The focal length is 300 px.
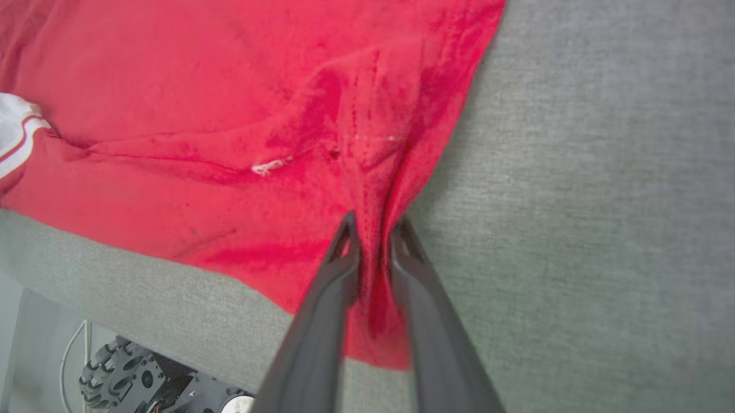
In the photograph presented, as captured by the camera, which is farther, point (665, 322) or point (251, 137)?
point (251, 137)

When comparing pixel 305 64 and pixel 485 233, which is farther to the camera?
pixel 305 64

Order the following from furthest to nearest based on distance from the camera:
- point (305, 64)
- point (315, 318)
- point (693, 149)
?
point (305, 64) → point (693, 149) → point (315, 318)

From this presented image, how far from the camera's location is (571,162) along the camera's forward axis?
9.7 centimetres

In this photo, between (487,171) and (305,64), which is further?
(305,64)

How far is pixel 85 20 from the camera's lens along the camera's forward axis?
0.188 m

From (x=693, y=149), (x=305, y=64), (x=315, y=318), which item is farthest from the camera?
(x=305, y=64)

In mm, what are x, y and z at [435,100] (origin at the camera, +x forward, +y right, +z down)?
(107, 25, -39)

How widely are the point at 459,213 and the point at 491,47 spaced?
0.063 m

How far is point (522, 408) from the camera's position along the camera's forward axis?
0.328 feet

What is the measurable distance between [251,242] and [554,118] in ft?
0.436

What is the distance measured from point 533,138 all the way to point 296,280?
0.353 feet

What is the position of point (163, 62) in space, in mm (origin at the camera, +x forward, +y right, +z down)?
(162, -116, -82)

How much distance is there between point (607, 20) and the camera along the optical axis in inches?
3.74

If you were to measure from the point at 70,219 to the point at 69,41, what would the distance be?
0.127 meters

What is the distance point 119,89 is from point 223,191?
11.2 centimetres

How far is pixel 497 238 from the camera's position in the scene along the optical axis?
103 millimetres

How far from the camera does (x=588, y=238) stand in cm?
9.5

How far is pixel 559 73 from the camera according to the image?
9.9 centimetres

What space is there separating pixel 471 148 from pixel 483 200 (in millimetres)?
20

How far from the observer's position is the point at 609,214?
9.3cm

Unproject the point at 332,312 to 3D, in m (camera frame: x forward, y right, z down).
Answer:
(0.067, -0.008, 0.024)

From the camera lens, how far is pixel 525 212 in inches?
3.97
